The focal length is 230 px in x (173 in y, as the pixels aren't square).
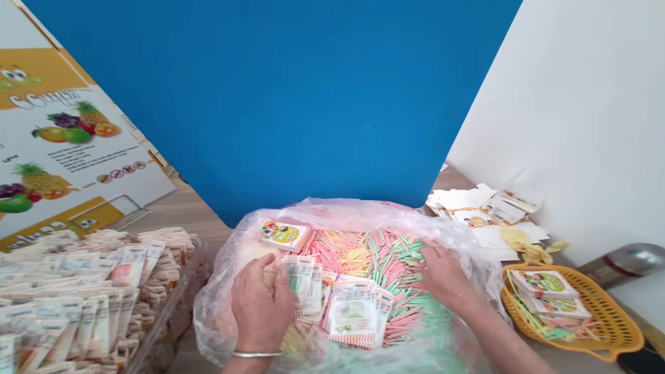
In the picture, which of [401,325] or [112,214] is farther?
[112,214]

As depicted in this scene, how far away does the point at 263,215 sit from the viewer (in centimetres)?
43.9

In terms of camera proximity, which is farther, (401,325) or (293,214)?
(293,214)

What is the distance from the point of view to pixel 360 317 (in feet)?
0.969

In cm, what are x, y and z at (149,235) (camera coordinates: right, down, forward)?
(-36.9, 13.4, 47.6)

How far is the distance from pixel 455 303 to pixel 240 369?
288 millimetres

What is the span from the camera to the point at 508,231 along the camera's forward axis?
571 millimetres

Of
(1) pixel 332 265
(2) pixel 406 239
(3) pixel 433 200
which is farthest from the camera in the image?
(3) pixel 433 200

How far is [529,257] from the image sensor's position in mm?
515

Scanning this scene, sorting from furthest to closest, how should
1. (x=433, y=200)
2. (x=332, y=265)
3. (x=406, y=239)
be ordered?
(x=433, y=200) → (x=406, y=239) → (x=332, y=265)

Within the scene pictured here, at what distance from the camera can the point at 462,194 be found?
720 mm

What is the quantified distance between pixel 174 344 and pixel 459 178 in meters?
1.076

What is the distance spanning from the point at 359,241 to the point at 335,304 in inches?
6.50

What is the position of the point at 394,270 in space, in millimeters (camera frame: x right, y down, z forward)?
(112, 202, 377)

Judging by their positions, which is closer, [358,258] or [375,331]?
[375,331]

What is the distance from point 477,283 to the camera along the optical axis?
0.361 meters

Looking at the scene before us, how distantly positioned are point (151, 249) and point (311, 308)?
1.023ft

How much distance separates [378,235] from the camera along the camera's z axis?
449 mm

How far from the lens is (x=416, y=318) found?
30.8 cm

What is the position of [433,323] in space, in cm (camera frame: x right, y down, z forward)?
(15.8, 28.3, 30.5)

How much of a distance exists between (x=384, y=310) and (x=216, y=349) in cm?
24.3

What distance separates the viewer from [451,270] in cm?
31.9

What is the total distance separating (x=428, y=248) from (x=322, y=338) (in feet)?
0.821
